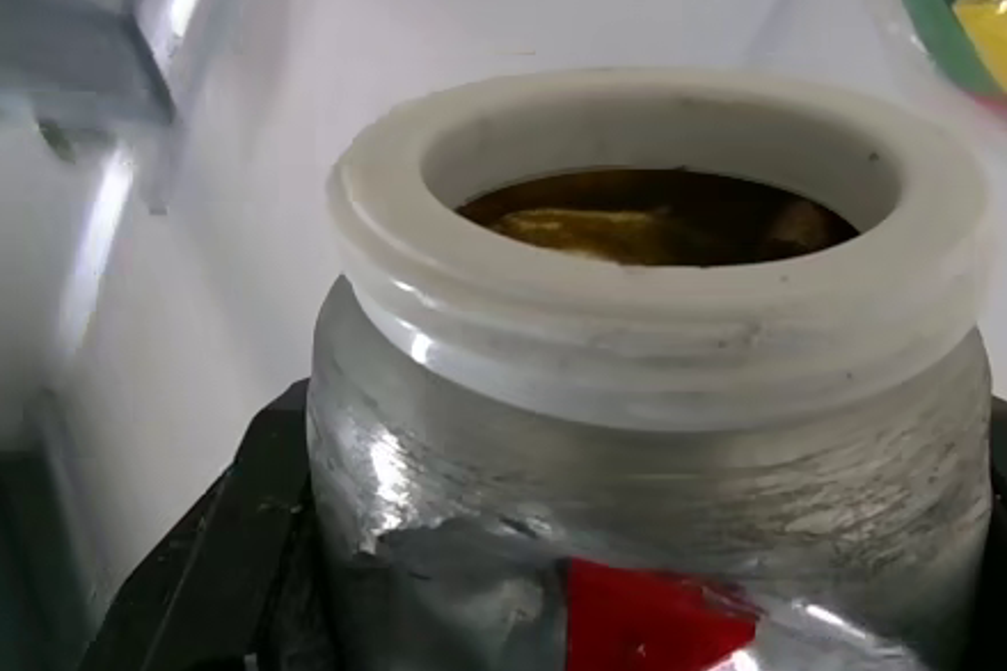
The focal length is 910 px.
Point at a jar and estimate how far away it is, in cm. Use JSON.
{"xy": [655, 518], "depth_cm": 5.6}
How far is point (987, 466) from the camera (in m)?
0.065
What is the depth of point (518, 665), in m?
0.060
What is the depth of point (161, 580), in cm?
6.3
